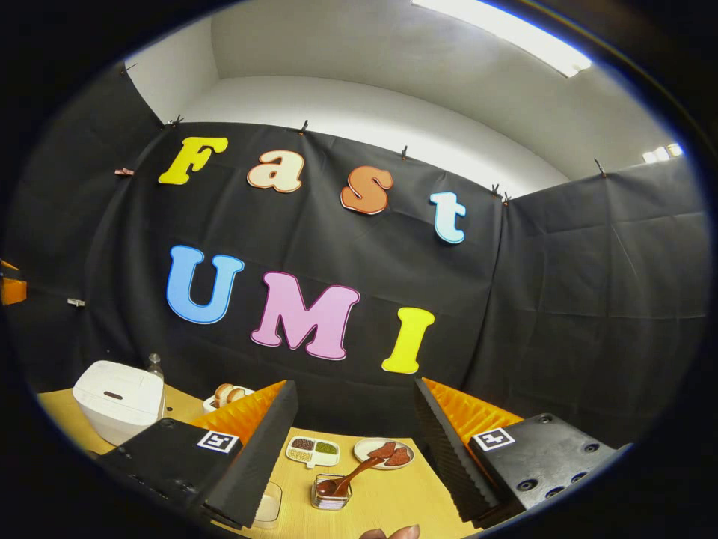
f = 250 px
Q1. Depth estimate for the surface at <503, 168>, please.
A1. 1.326 metres, roughly.

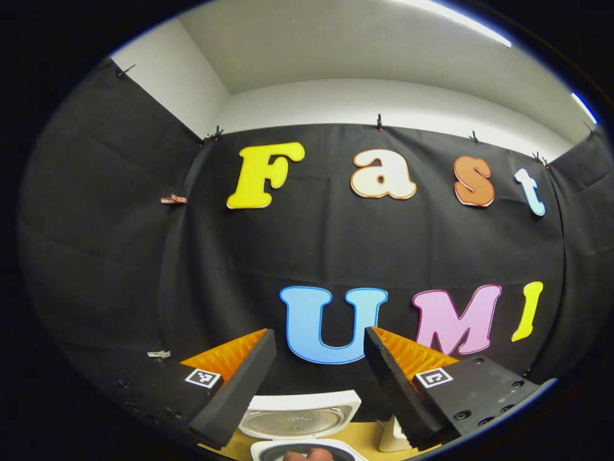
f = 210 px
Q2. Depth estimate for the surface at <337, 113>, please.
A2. 0.836 metres, roughly.

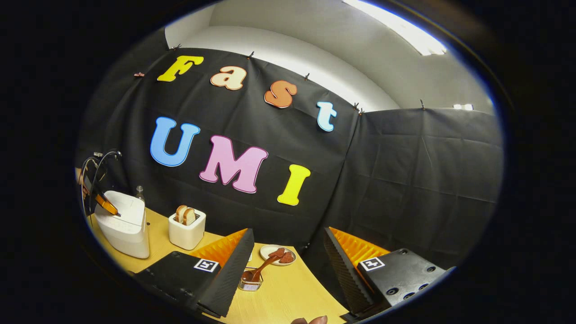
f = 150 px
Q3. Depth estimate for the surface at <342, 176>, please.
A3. 1.062 metres, roughly.

